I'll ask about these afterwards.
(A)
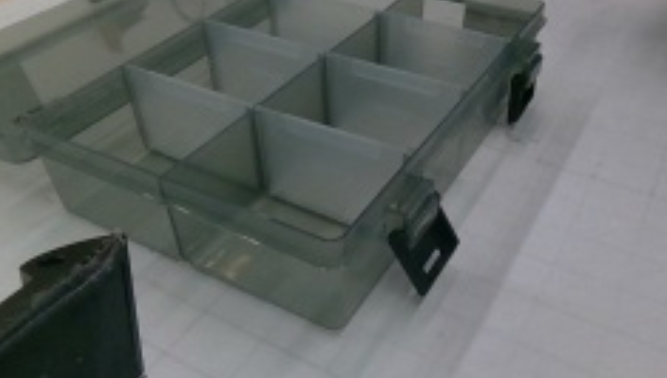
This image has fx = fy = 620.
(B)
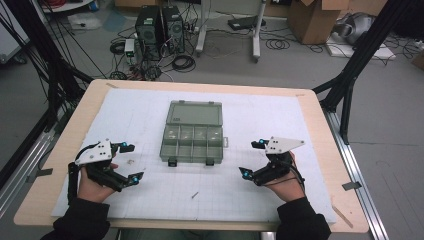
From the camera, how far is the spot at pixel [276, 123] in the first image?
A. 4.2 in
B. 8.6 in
B
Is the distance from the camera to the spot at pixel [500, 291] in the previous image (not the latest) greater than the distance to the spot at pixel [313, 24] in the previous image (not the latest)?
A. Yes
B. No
B
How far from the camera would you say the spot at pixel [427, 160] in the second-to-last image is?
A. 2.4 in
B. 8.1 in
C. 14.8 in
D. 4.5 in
B
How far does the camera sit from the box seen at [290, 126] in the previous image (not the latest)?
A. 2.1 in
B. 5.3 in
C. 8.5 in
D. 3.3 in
C
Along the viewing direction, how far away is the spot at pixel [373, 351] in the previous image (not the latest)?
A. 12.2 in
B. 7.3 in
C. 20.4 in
B
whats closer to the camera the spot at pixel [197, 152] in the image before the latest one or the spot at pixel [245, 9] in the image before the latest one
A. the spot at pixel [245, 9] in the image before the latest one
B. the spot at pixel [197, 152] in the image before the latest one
B
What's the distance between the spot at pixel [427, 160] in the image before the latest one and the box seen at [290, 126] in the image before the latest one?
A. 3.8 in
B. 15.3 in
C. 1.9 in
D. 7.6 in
C
